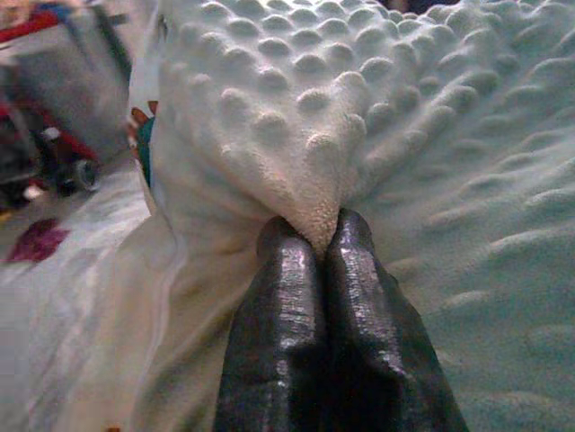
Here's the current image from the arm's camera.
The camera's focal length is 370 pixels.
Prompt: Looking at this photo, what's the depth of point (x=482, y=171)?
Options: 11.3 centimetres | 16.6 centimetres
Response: 11.3 centimetres

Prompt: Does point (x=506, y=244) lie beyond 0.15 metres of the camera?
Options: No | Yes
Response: No

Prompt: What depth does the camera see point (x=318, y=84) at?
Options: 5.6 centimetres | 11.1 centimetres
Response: 11.1 centimetres

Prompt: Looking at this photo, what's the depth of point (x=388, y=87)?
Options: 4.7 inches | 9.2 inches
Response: 4.7 inches

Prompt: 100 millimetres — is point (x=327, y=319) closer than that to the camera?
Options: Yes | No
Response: Yes

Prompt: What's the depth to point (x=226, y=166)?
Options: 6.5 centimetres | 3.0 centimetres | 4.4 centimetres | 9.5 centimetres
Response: 9.5 centimetres

